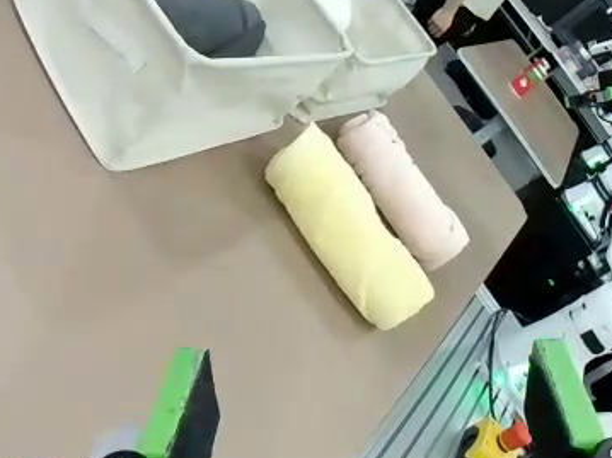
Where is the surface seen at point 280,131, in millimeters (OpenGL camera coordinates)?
(-31, 113, -718)

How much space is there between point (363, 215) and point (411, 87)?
0.575 m

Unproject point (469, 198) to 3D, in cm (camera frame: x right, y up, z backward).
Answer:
(27.6, 5.1, -102.0)

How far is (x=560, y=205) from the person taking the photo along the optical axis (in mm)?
2005

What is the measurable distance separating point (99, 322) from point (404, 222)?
0.431 meters

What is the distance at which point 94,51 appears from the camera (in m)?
0.483

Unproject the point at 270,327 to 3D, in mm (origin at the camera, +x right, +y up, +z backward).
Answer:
(-32, -86, -536)

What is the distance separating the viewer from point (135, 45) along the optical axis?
459 millimetres

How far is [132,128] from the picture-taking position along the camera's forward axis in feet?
1.604

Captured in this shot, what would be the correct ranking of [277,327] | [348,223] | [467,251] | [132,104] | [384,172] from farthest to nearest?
1. [467,251]
2. [384,172]
3. [348,223]
4. [277,327]
5. [132,104]

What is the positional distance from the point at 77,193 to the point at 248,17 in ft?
0.972

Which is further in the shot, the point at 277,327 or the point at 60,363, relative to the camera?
the point at 277,327

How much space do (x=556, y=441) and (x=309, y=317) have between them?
1.540 ft

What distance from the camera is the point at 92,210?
0.468 metres

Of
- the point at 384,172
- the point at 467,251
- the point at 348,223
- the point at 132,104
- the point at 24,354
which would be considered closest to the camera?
the point at 24,354

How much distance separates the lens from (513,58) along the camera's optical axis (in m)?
2.802

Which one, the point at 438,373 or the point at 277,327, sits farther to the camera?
the point at 438,373

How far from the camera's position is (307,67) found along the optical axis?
0.583 m

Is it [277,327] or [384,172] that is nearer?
[277,327]

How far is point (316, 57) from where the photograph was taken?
0.571 m

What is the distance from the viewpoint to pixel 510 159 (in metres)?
2.336

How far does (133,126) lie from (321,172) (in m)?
0.197

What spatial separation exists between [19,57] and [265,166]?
0.283 metres
